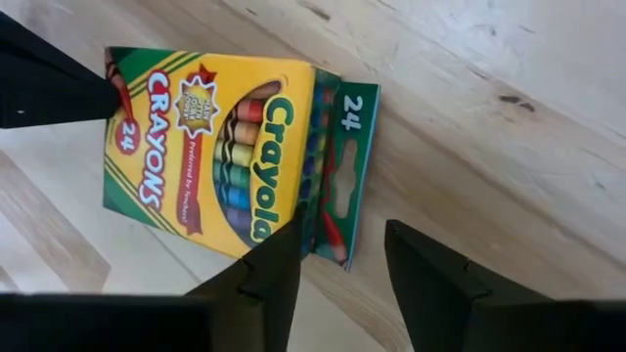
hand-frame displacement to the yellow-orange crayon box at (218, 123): Left 1.7 inches, up 1.3 inches, forward 0.6 inches.
